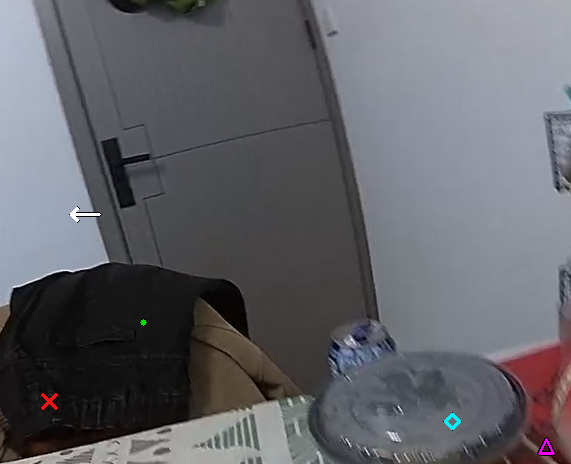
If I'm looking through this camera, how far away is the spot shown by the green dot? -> About 638 millimetres
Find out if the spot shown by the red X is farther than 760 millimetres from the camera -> No
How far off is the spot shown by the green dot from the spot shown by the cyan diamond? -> About 430 millimetres
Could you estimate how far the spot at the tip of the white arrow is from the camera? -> About 1657 millimetres
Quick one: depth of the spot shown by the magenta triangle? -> About 423 millimetres
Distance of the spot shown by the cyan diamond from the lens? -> About 328 millimetres
